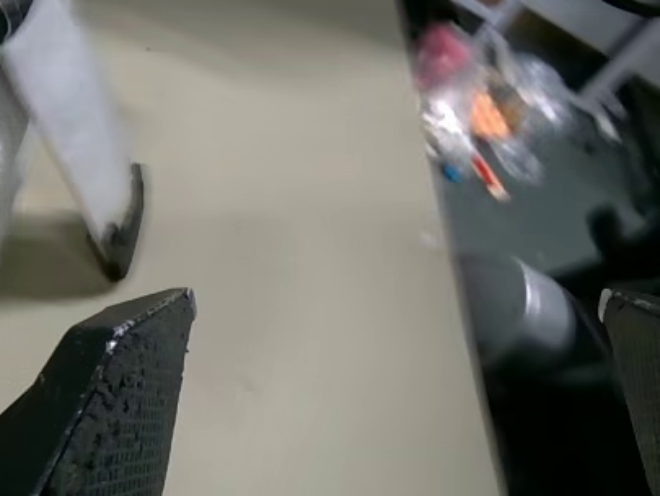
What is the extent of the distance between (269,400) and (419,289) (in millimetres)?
65

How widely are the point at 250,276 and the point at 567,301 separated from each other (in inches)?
11.92

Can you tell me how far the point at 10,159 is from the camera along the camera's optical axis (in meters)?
0.121

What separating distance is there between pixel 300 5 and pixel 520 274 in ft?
0.709

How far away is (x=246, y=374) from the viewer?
146 millimetres

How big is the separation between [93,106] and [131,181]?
0.023 meters

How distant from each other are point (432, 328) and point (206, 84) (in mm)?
100

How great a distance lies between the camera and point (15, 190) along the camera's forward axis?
13.5 centimetres

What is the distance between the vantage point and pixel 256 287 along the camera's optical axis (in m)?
0.161

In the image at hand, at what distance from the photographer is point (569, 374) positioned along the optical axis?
1.210ft

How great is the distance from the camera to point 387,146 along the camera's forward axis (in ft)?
0.739

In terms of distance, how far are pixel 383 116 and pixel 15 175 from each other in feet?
0.448

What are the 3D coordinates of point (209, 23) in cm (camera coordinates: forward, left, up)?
(21.5, 4.0, 7.4)

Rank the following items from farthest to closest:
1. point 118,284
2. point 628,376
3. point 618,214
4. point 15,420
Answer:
point 618,214 > point 118,284 > point 628,376 > point 15,420

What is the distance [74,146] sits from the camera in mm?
128

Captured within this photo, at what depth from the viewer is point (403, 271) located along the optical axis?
192 mm

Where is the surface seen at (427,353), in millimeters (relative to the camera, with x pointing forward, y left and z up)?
(178, -27, -29)

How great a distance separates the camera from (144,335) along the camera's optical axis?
3.26 inches

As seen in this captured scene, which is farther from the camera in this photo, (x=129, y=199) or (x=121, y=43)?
(x=121, y=43)

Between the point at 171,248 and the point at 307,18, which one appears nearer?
the point at 171,248

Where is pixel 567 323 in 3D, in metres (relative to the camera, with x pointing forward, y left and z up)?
(0.394, -0.148, -0.047)

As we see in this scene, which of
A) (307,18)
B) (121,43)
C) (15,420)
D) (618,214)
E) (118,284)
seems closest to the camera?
(15,420)

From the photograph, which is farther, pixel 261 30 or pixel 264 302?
pixel 261 30
